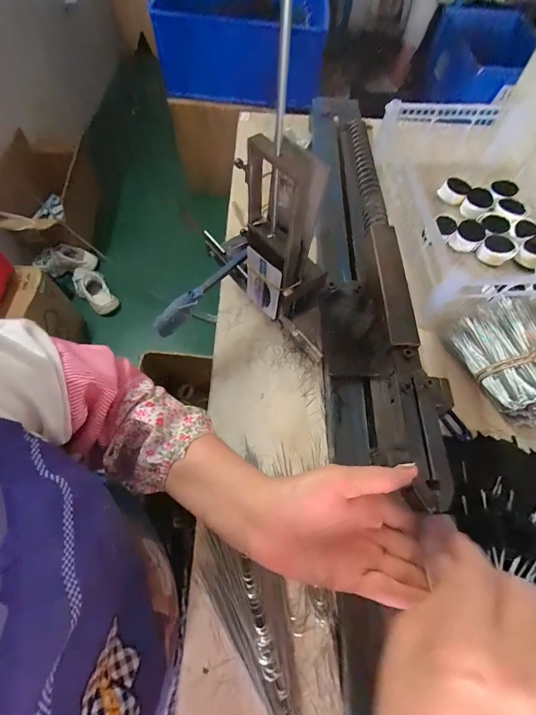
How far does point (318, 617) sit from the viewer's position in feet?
1.161

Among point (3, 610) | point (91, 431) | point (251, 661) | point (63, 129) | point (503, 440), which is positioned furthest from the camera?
point (63, 129)

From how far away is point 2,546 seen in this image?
158 mm

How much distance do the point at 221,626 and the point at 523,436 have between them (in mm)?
443

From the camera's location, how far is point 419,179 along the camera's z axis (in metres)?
0.598

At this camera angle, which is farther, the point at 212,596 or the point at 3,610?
the point at 212,596

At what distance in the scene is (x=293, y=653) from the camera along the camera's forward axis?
1.113 feet

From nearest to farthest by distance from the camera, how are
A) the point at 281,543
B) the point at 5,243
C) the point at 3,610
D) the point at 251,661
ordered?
the point at 3,610, the point at 281,543, the point at 251,661, the point at 5,243

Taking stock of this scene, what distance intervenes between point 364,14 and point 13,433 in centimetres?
174.4

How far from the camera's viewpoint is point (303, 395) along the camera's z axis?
0.461 meters

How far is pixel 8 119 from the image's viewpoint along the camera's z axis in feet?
3.345

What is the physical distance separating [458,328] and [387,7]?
1477mm

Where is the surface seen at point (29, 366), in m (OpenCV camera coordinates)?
(-0.170, 0.007, 0.234)

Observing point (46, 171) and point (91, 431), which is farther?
point (46, 171)

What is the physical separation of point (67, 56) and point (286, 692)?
1.039 metres

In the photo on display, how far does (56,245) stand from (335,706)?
158.1 cm

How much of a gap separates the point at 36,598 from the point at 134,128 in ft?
2.921

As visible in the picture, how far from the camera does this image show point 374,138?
0.620 m

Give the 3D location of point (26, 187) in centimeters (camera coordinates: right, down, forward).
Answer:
(-105.4, -74.0, 143.0)

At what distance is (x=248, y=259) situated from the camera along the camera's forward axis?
1.244 ft

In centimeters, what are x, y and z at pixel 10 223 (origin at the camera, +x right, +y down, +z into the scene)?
(-96.3, -50.2, 122.6)

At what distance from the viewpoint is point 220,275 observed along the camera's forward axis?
0.448 metres
